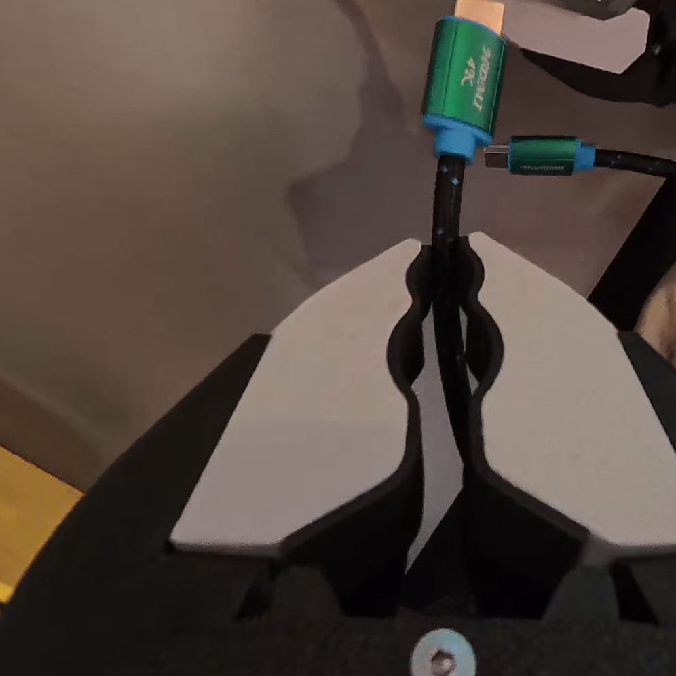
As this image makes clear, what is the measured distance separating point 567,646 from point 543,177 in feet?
0.989

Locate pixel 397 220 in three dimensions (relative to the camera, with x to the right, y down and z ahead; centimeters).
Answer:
(3.4, -6.5, 29.1)

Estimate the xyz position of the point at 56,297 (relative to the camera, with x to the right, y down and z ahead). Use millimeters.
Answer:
(-119, -20, 272)

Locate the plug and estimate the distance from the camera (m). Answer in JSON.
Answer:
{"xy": [463, 77], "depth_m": 0.121}

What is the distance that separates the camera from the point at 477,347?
9.8cm

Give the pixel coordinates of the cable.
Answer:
[450, 198]

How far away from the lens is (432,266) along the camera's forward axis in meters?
0.128

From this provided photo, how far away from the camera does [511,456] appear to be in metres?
0.071

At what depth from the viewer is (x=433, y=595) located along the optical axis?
0.433 m

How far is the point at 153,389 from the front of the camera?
0.285m

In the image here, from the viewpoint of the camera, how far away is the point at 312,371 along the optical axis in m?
0.091

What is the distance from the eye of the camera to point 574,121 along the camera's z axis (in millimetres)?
299

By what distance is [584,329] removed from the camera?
89 mm
